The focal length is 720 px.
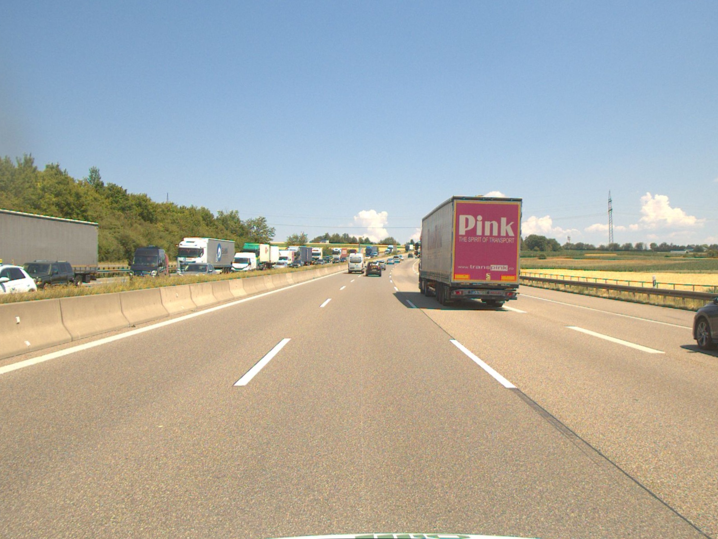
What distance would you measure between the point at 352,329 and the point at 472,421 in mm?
10840

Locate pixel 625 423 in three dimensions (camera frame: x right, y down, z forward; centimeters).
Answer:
(275, 151, 742)

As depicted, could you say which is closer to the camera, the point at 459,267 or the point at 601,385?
the point at 601,385

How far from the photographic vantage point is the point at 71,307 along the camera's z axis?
14820 mm

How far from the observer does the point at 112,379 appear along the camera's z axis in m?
9.82

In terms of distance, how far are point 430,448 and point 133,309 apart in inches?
552

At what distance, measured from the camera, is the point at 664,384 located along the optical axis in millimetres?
9832

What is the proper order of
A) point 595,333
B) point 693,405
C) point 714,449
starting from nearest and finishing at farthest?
point 714,449 < point 693,405 < point 595,333

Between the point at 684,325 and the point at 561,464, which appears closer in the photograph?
the point at 561,464

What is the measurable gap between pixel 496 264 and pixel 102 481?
2132 centimetres

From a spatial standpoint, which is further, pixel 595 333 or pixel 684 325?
pixel 684 325

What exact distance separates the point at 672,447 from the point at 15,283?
20.8 m

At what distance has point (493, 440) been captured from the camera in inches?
258

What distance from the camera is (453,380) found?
9.98 m

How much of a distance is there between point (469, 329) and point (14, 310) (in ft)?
34.5

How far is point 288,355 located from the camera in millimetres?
12672

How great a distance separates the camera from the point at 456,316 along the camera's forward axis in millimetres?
23160

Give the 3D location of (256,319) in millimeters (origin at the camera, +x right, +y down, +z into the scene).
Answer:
(-2974, 1359, 20994)

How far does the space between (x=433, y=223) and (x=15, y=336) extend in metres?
24.1

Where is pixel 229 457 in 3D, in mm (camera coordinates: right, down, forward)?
(-1043, 1447, 5868)

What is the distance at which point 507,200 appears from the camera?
25512mm

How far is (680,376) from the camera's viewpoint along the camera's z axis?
421 inches

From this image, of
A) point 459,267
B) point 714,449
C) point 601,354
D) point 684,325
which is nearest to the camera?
point 714,449
